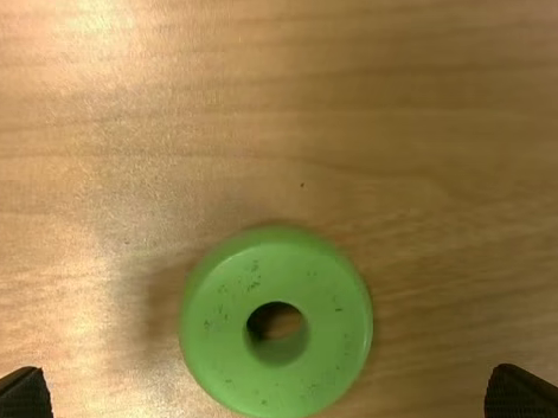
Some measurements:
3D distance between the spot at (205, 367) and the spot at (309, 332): 2.9 cm
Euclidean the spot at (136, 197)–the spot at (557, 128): 12.6 cm
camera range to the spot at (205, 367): 11.8 cm
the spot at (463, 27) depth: 13.8 cm
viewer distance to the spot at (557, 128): 14.1 cm
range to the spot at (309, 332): 11.9 cm
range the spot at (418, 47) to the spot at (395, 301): 7.5 cm
